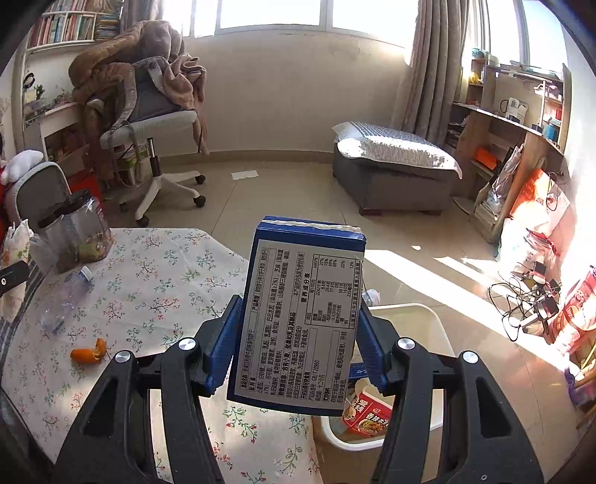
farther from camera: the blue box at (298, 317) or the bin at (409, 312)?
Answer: The bin.
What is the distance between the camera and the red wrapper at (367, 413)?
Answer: 12.2 in.
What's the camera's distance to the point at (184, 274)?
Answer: 15.8 in.
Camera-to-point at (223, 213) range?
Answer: 42.0 in.
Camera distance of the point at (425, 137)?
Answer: 53.0 in.
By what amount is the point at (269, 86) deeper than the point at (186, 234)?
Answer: 34.2 in.
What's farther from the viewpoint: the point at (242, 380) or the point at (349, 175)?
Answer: The point at (349, 175).
